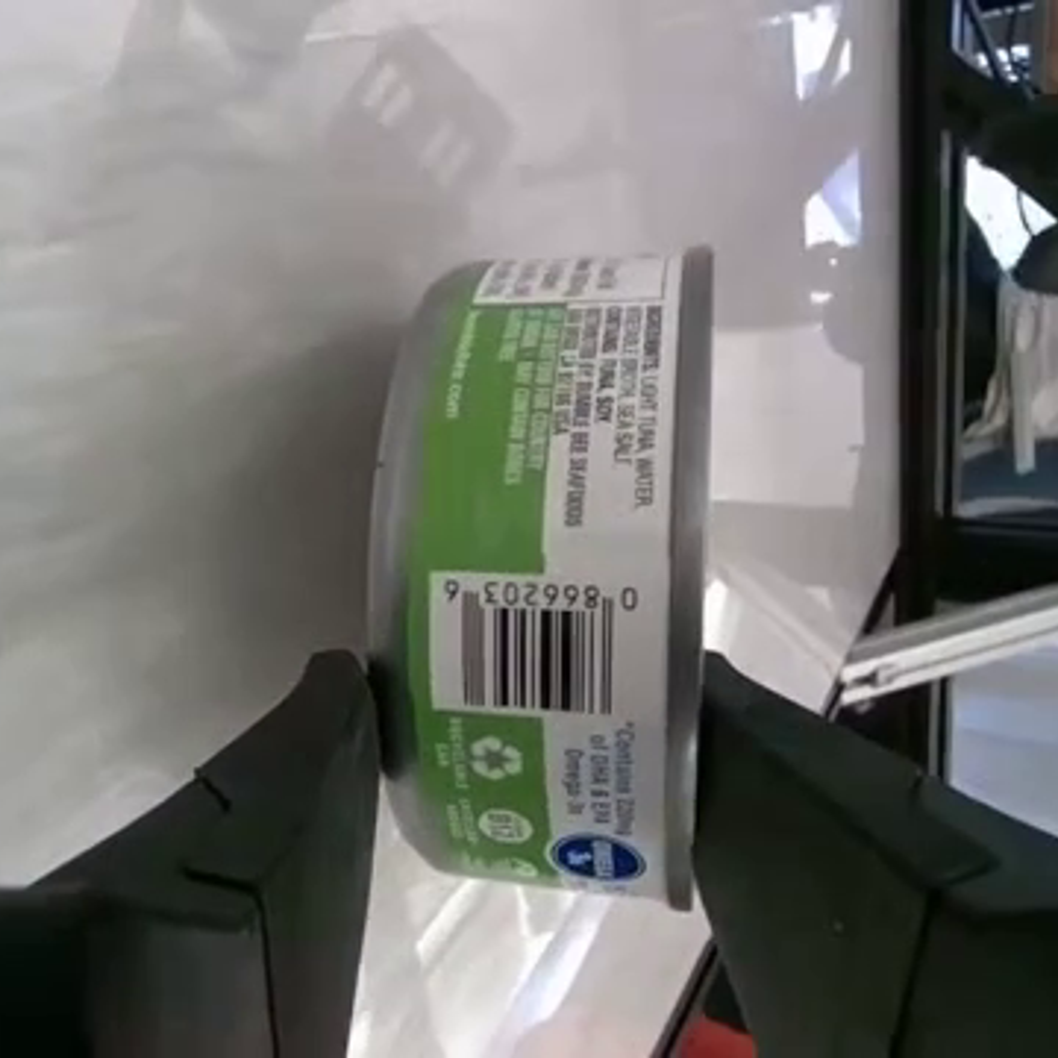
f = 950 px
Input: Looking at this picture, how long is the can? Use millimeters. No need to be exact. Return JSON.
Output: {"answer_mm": 68}
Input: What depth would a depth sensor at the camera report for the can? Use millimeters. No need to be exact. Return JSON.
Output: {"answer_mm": 92}
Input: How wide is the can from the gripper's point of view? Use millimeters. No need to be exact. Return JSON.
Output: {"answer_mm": 33}
